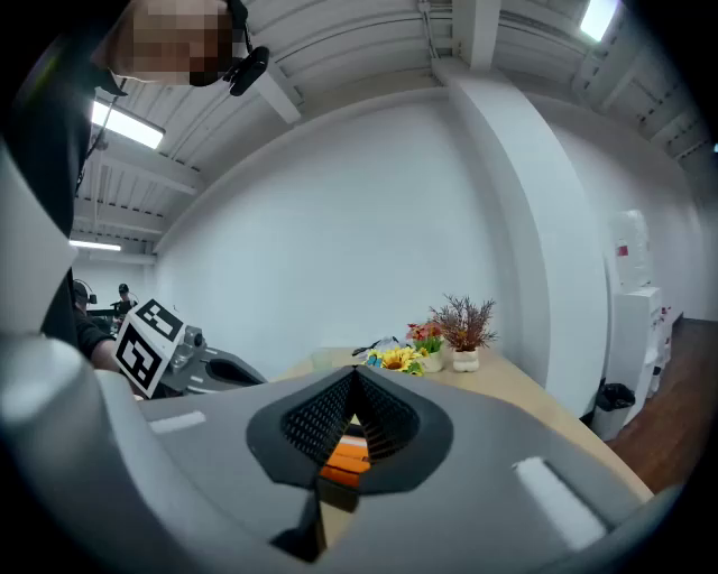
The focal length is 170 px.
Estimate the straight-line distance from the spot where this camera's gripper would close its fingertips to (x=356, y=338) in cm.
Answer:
92.5

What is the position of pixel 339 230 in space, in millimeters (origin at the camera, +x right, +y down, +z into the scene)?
(-133, -344, 1051)

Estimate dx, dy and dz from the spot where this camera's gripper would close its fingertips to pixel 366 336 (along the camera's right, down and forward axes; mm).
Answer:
(43, 260, 869)

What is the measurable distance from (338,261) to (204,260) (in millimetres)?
1601

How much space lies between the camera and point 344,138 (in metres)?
1.069

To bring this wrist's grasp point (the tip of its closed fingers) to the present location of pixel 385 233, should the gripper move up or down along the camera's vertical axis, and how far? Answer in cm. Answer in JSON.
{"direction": "up", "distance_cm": 35.3}

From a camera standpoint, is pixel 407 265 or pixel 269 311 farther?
pixel 269 311

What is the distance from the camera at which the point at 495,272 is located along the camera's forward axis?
79.7 cm

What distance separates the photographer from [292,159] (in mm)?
1192

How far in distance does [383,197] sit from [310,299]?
803 mm

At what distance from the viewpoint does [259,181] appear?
4.196 feet

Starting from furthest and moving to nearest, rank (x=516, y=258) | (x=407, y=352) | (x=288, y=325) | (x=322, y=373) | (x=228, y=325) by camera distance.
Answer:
(x=228, y=325) > (x=288, y=325) > (x=516, y=258) > (x=407, y=352) > (x=322, y=373)

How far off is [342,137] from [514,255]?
1444mm

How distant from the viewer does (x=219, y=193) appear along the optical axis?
1.462 metres

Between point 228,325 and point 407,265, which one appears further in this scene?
point 228,325

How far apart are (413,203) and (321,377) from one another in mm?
1062

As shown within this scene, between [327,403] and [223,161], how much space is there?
2.606 metres

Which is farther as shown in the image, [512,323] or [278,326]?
[278,326]

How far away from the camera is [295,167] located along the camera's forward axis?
1.175 m

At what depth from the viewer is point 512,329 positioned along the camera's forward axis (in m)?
0.750

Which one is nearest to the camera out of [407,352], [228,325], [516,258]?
[407,352]

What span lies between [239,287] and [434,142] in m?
1.863

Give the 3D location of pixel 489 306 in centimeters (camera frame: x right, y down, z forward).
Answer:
(44.1, 7.7, 49.3)

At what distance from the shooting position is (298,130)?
3.937 feet

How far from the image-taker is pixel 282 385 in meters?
0.076

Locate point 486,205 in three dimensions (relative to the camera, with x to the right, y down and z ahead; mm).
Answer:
(749, -466, 817)

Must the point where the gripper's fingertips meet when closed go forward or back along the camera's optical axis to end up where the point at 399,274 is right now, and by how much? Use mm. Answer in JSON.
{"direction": "forward", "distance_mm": 837}
